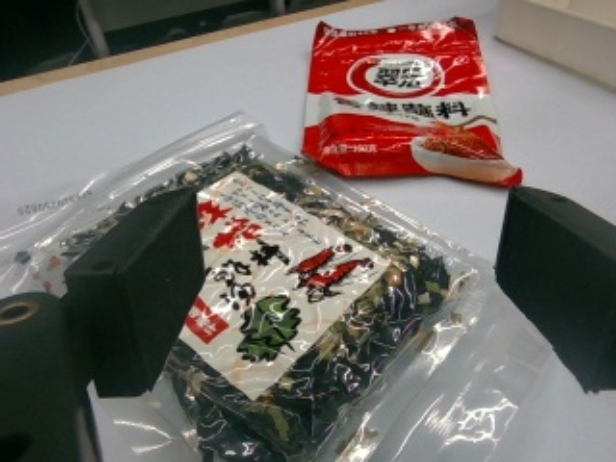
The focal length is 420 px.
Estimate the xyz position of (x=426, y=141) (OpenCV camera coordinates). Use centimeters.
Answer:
(7.9, -6.0, 27.5)

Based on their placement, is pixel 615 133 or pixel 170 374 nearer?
pixel 170 374

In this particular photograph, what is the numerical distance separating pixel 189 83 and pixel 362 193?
0.22 m

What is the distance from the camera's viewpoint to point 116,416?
0.16m

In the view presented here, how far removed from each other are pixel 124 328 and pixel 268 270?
0.456 ft

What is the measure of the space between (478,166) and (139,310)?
0.25m

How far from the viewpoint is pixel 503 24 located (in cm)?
42.7

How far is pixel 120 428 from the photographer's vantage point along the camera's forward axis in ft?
0.53

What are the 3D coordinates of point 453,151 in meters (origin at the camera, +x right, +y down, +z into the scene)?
(0.097, -0.053, 0.274)

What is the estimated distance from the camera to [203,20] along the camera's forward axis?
5.882 ft

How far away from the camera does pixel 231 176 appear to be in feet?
0.89

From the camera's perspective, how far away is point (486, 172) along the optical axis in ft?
0.90

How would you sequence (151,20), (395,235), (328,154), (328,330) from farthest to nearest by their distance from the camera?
1. (151,20)
2. (328,154)
3. (395,235)
4. (328,330)

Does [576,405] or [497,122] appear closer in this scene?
[576,405]

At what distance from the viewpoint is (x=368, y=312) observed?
0.646 feet

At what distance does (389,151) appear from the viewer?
0.28 m

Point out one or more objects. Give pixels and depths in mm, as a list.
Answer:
- bag [303, 318]: 193 mm

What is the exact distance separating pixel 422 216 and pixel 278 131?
135 millimetres
